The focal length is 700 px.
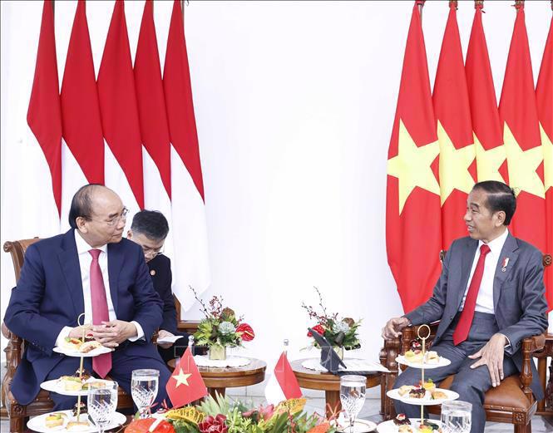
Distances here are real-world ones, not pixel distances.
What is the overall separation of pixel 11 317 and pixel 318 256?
8.28 feet

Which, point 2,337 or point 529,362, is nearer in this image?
point 529,362

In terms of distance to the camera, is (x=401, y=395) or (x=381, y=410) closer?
(x=401, y=395)

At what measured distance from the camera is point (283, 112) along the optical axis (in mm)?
5098

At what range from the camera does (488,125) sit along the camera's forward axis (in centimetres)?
453

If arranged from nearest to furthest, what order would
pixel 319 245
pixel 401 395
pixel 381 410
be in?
pixel 401 395
pixel 381 410
pixel 319 245

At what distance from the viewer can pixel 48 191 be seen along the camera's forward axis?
451cm

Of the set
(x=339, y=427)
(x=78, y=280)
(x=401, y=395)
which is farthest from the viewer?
(x=78, y=280)

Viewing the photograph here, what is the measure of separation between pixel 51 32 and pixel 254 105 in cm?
148

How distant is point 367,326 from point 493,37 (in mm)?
2243

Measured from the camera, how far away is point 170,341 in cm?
366

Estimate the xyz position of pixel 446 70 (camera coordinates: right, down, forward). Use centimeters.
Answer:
(112, -96, 459)

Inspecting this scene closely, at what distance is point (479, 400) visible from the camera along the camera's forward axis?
3.03 meters

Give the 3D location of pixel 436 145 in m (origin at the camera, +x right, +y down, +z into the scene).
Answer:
(1.04, -0.46, 4.52)

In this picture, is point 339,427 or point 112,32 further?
point 112,32

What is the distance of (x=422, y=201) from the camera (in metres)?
4.52

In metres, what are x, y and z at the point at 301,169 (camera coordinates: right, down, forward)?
(0.18, -0.35, 5.08)

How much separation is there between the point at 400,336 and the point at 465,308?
36cm

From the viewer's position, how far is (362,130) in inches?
198

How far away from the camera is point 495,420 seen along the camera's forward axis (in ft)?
10.1

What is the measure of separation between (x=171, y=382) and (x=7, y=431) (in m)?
2.15

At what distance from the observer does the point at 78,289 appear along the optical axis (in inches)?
123

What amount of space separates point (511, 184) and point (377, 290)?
46.5 inches
